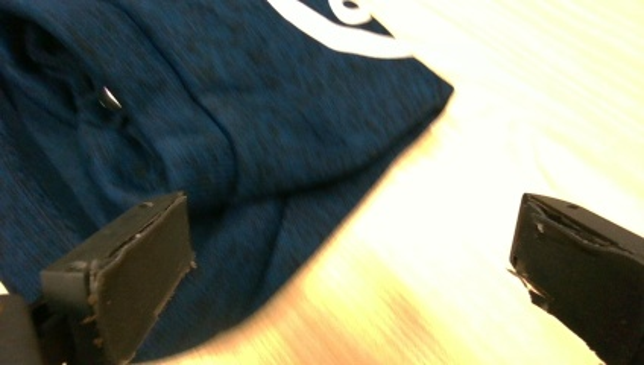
Camera distance of the spot at pixel 216,63, in metres?
Answer: About 0.16m from the camera.
What distance is there between the spot at pixel 395,143 and the spot at pixel 216,63, in metres?
Answer: Looks like 0.10m.
In this picture, how far from the camera is the blue fabric @ 228,114, in metres?
Answer: Roughly 0.15m from the viewpoint.
Let me check the distance from the spot at pixel 441,76 to the spot at pixel 643,215. I need it in metres.
Answer: It's about 0.11m.
Please determine how far apart the spot at pixel 319,227 and the blue fabric @ 228,114 are. I need it in metres.
Answer: approx 0.07m
